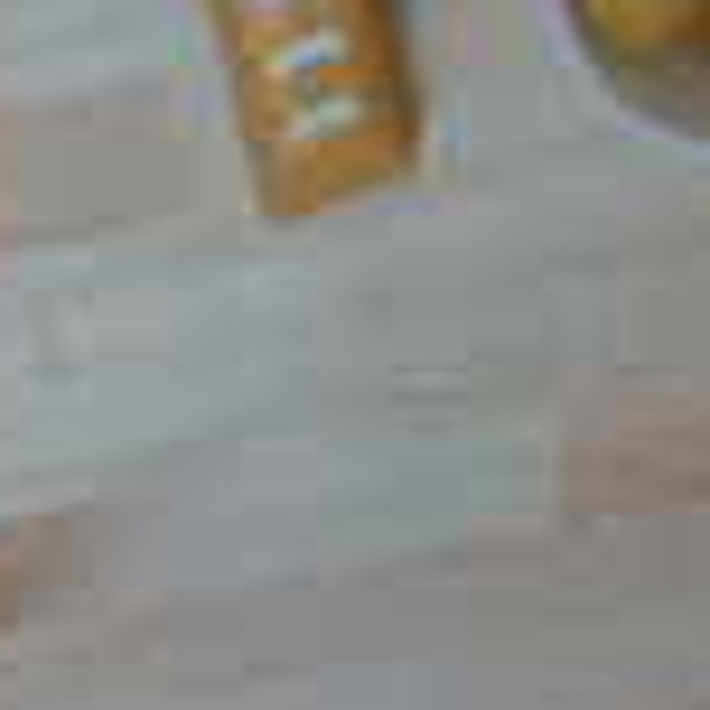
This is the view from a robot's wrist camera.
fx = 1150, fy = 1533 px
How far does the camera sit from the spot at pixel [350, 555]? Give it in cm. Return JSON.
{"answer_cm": 40.8}
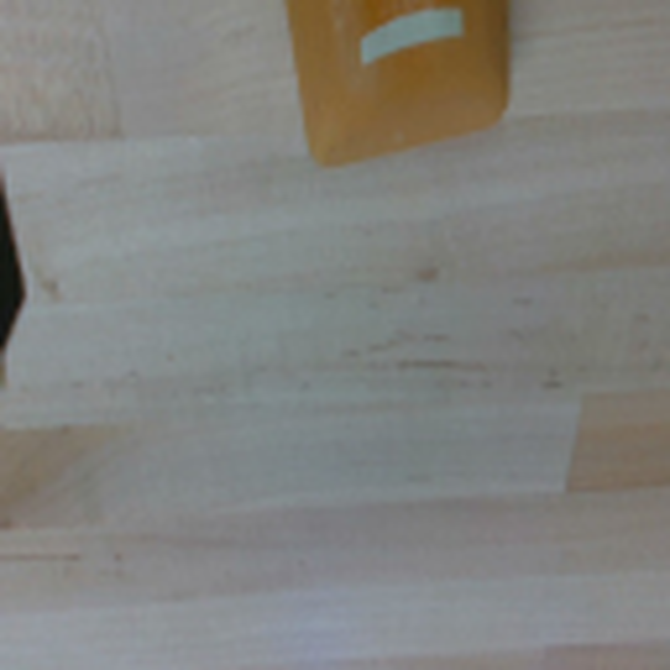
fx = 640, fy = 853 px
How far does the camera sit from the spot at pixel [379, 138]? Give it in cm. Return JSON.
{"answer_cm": 14.5}
